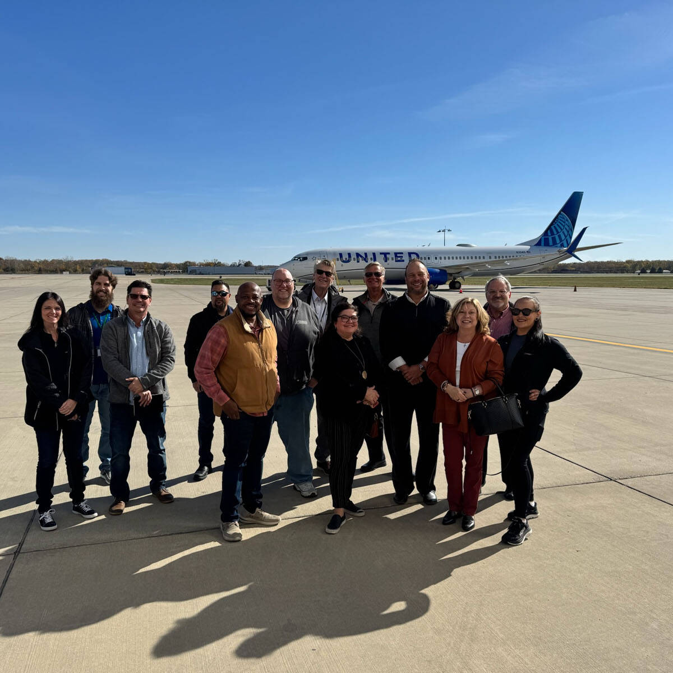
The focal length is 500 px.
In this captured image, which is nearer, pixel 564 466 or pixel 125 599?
pixel 125 599

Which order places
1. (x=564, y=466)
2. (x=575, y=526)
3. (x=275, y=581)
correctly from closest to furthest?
(x=275, y=581), (x=575, y=526), (x=564, y=466)

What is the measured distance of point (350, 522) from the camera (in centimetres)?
397

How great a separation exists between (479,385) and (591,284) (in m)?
53.7

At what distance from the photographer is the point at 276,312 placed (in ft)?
14.4

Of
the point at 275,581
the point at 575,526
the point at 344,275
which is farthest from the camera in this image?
the point at 344,275

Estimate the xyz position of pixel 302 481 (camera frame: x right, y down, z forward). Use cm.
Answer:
(-30, 130, 450)

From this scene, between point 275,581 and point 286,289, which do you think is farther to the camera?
point 286,289

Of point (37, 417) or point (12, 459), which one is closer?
point (37, 417)

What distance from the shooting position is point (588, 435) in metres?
5.82

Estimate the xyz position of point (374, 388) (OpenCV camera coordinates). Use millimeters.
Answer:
(310, 430, 4113)

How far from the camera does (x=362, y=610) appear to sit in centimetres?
282

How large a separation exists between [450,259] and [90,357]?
136ft

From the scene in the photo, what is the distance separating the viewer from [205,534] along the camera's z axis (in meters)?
3.74

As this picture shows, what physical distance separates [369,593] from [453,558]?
73 centimetres

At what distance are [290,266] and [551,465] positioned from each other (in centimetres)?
3409

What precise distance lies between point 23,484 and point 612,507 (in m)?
5.07

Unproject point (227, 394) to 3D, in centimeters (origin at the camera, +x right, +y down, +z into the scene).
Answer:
(-80, 43, 367)

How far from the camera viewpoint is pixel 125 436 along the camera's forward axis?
13.8 feet

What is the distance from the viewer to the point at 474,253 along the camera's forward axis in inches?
1736

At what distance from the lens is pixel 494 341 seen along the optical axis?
3854 millimetres

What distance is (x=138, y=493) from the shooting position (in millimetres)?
4434

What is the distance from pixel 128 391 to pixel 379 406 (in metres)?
2.12
